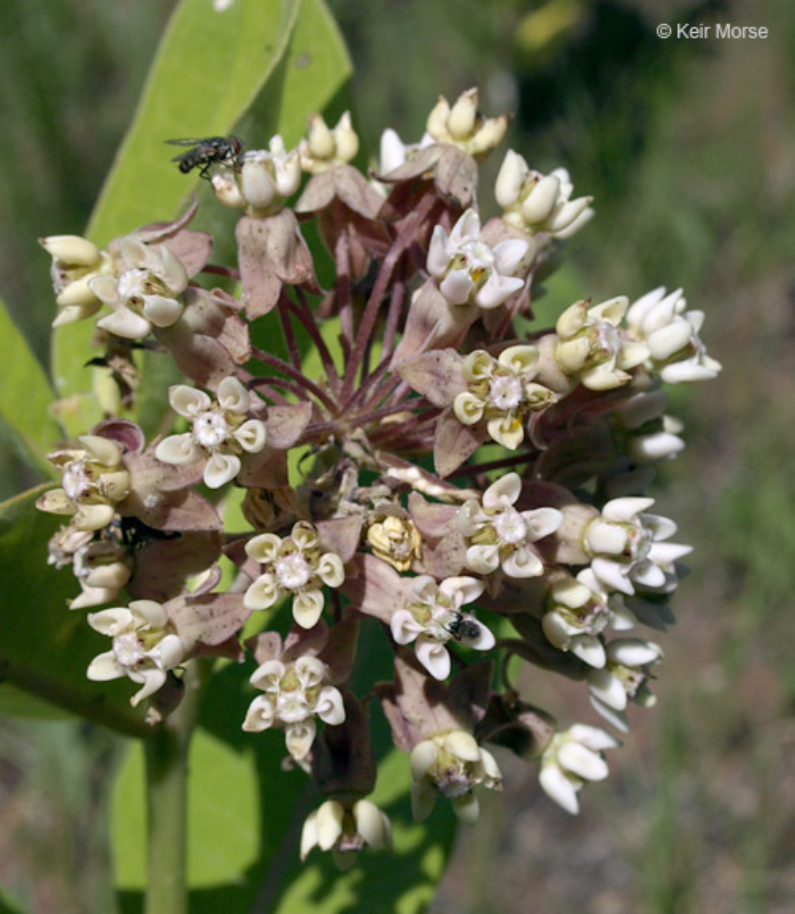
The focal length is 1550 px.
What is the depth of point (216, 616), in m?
0.137
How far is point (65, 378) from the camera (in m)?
0.185
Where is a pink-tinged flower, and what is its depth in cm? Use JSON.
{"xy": [213, 430], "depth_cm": 13.2}
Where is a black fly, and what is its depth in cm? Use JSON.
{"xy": [207, 153], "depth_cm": 14.8}
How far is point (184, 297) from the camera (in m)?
0.140
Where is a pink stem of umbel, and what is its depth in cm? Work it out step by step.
Position in the image: (381, 291)
Edges: (341, 399), (427, 194)
Span in pixels = sqrt((427 - 341)^2 + (399 - 194)^2) = 222 px
Actual span: about 2.2 cm
Depth = focal length * actual span / span in pixels = 1550 * 2.2 / 222 = 15.4 cm
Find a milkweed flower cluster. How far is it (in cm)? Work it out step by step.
Position in the image: (376, 465)
Edges: (268, 142), (497, 789)
Span in pixels = sqrt((497 - 268)^2 + (789 - 142)^2) = 686 px
Actual span: about 6.3 cm
Depth = focal length * actual span / span in pixels = 1550 * 6.3 / 686 = 14.2 cm
